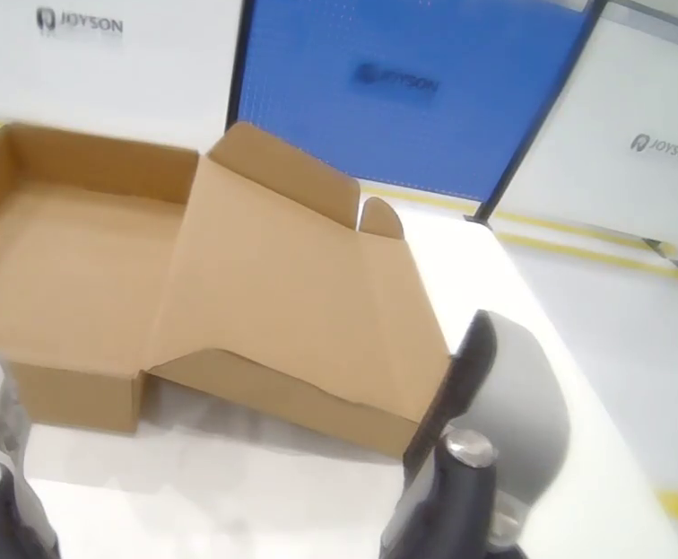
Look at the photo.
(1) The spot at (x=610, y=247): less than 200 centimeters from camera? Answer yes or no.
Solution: No.
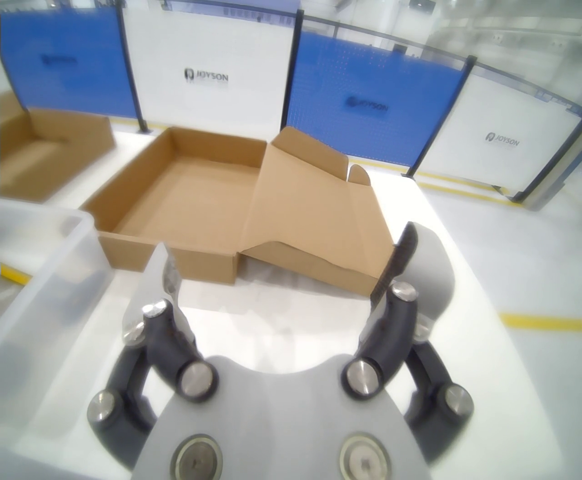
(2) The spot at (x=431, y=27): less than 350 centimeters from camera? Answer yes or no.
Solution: Yes.
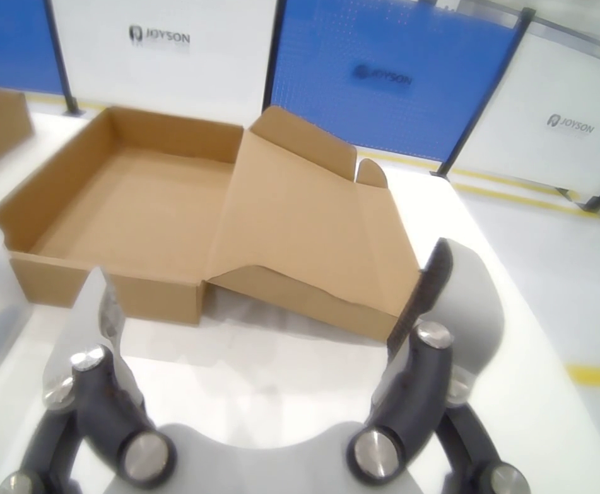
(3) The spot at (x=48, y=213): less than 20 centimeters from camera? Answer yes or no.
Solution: No.
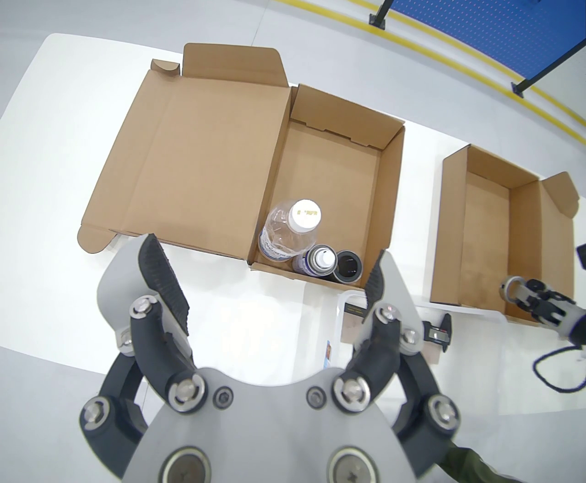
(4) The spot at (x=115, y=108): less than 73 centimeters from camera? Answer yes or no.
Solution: Yes.
